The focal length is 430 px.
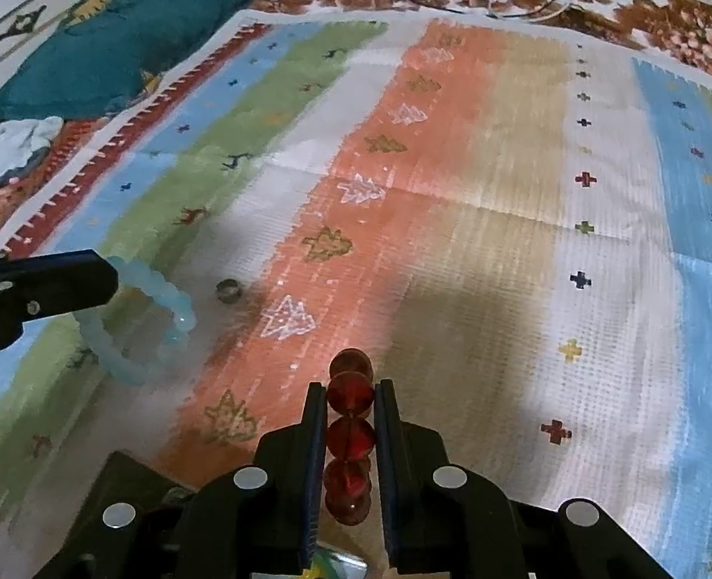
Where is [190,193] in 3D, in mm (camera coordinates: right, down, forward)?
(-165, -96, 397)

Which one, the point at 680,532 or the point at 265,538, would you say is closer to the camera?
the point at 265,538

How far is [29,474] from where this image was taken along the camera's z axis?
23.1cm

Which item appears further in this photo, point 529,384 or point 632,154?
point 632,154

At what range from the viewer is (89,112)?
556 mm

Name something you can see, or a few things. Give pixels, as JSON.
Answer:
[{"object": "red translucent bead bracelet", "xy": [350, 439]}]

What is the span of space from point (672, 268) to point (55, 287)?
1.259 feet

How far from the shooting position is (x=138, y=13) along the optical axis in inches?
24.14

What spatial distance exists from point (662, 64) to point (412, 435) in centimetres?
70.1

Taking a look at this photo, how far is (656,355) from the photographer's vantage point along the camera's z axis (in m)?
0.235

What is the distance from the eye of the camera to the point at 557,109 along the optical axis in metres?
0.409

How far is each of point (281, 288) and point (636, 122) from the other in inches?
16.83

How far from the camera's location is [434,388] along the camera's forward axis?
252mm

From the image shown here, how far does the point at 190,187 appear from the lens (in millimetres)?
403

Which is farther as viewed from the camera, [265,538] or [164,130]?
[164,130]

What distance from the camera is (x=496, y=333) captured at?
26.8 cm

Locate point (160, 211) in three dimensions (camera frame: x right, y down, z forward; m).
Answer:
(-0.194, -0.078, 0.389)
